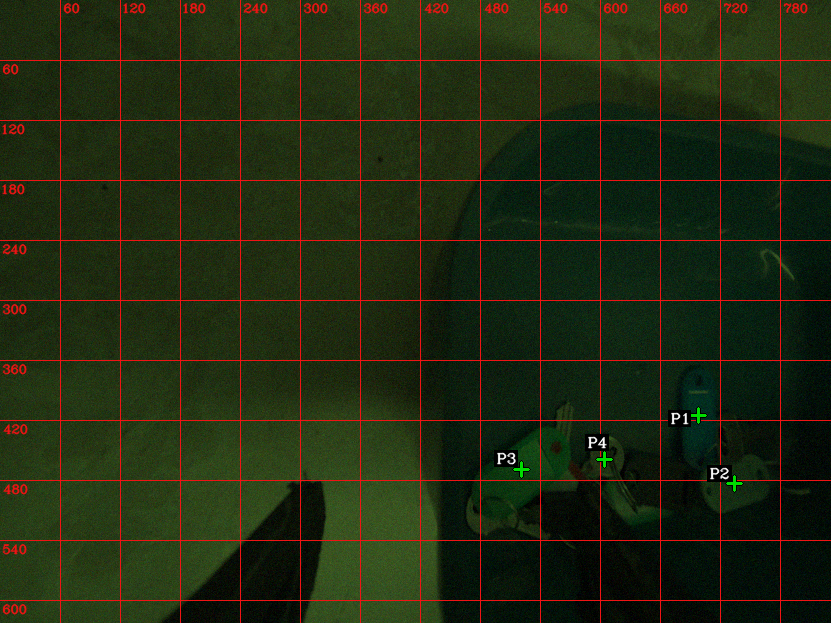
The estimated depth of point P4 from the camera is seventeen centimetres.
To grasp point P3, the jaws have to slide right.
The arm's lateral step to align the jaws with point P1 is thirteen centimetres to the right.
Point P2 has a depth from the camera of eighteen centimetres.
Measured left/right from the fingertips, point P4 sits seven centimetres to the right.
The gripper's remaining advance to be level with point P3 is four centimetres.
